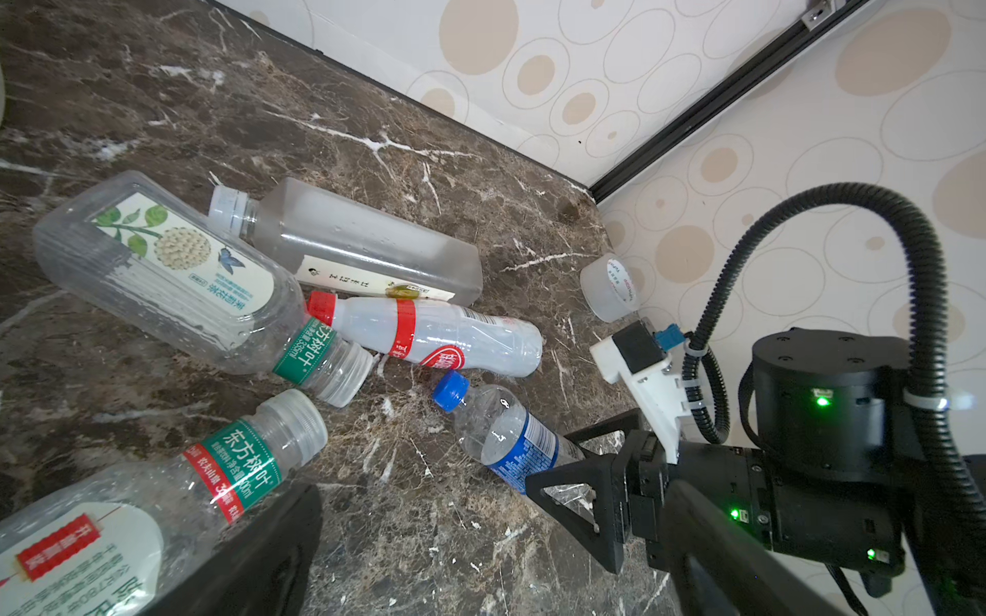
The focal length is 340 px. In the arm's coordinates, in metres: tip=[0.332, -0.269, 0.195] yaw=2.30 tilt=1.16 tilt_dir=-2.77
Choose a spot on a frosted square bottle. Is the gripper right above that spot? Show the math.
Frosted square bottle: at (362, 245)
Going straight down, the gripper lands at: (296, 529)
Error right in the picture ~ -0.015 m (measured in the arm's xy plane; from this camera angle, the point appears right of the landing spot)
Error up in the picture ~ 0.168 m
Picture right, in the arm's axes = (cos(yaw), sin(yaw)) = (cos(2.30), sin(2.30)) = (-0.666, 0.746)
Picture up, in the arm's axes = (-sin(yaw), cos(yaw)) = (-0.746, -0.666)
Move = error right * picture right + error up * picture up = -0.015 * (-0.666, 0.746) + 0.168 * (-0.746, -0.666) = (-0.115, -0.123) m
Target = tip + move = (0.332, -0.269) + (-0.115, -0.123) = (0.217, -0.392) m
Distance to move = sqrt((-0.115)**2 + (-0.123)**2) = 0.168 m
Lined up (within 0.02 m)? 0.168 >= 0.02, so no
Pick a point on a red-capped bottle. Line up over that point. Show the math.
Red-capped bottle: at (432, 332)
Going straight down, the gripper lands at: (296, 529)
Error right in the picture ~ 0.052 m
Error up in the picture ~ 0.125 m
Picture right, in the arm's axes = (cos(yaw), sin(yaw)) = (cos(2.30), sin(2.30)) = (-0.666, 0.746)
Picture up, in the arm's axes = (-sin(yaw), cos(yaw)) = (-0.746, -0.666)
Move = error right * picture right + error up * picture up = 0.052 * (-0.666, 0.746) + 0.125 * (-0.746, -0.666) = (-0.128, -0.044) m
Target = tip + move = (0.332, -0.269) + (-0.128, -0.044) = (0.204, -0.313) m
Distance to move = sqrt((-0.128)**2 + (-0.044)**2) = 0.135 m
Lined up before moving (within 0.02 m)? 0.135 >= 0.02, so no
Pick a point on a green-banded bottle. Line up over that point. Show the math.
Green-banded bottle: at (176, 267)
Going straight down, the gripper lands at: (296, 529)
Error right in the picture ~ -0.101 m
Error up in the picture ~ 0.104 m
Picture right, in the arm's axes = (cos(yaw), sin(yaw)) = (cos(2.30), sin(2.30)) = (-0.666, 0.746)
Picture up, in the arm's axes = (-sin(yaw), cos(yaw)) = (-0.746, -0.666)
Move = error right * picture right + error up * picture up = -0.101 * (-0.666, 0.746) + 0.104 * (-0.746, -0.666) = (-0.010, -0.145) m
Target = tip + move = (0.332, -0.269) + (-0.010, -0.145) = (0.322, -0.414) m
Distance to move = sqrt((-0.010)**2 + (-0.145)**2) = 0.145 m
Lined up before moving (within 0.02 m)? 0.145 >= 0.02, so no
